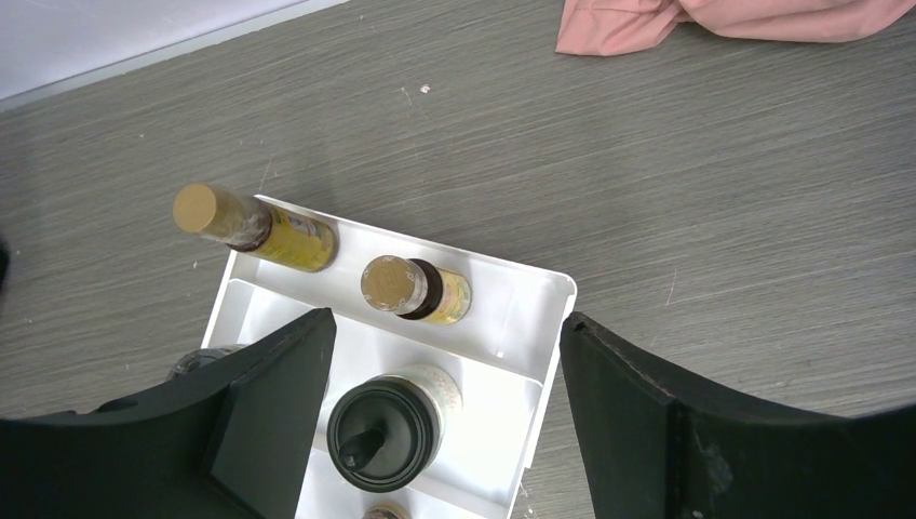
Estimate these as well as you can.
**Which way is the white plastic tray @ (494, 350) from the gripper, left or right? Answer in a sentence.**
Relative to the gripper, the white plastic tray is on the right.

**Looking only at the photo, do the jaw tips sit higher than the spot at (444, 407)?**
Yes.

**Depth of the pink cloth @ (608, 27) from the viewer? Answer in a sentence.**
The range from the camera to the pink cloth is 0.365 meters.

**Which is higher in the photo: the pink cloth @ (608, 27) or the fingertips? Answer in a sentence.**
The pink cloth @ (608, 27) is higher in the photo.

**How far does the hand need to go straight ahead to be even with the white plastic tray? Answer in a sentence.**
The gripper's remaining advance to be level with the white plastic tray is 0.101 meters.

